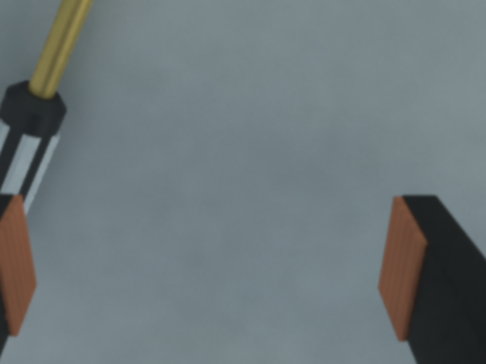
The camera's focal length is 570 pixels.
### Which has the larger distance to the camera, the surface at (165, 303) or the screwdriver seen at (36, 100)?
The surface at (165, 303)

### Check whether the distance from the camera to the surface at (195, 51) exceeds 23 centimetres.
No

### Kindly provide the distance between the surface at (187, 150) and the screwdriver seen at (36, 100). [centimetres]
Approximately 5.0 centimetres

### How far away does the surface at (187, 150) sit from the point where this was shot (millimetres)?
Approximately 180 millimetres

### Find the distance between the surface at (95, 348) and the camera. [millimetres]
Approximately 217 millimetres

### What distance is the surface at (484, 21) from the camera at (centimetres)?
Approximately 16.6 centimetres

